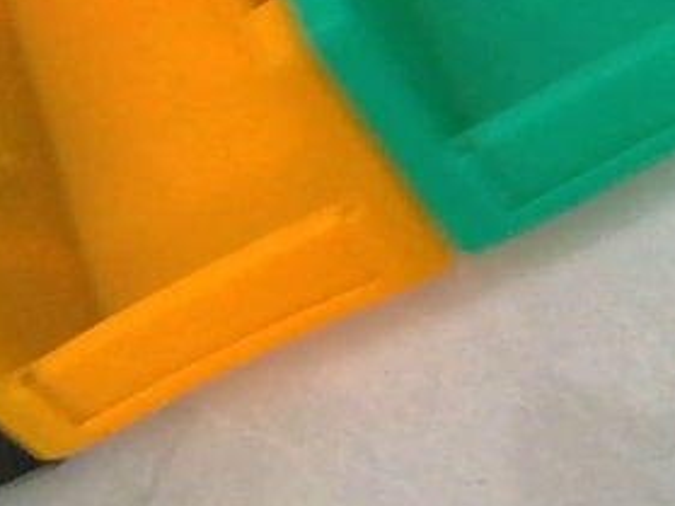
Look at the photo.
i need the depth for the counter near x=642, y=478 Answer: The distance between the lens and the counter near x=642, y=478 is 22.7 centimeters.
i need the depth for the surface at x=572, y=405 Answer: The distance between the lens and the surface at x=572, y=405 is 23.4 centimeters.
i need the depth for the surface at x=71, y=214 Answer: The distance between the lens and the surface at x=71, y=214 is 28.8 centimeters.
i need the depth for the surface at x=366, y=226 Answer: The distance between the lens and the surface at x=366, y=226 is 20.9 centimeters.
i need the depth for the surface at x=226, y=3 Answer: The distance between the lens and the surface at x=226, y=3 is 27.5 centimeters.
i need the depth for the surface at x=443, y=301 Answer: The distance between the lens and the surface at x=443, y=301 is 24.8 centimeters.
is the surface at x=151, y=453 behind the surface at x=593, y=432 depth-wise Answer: yes
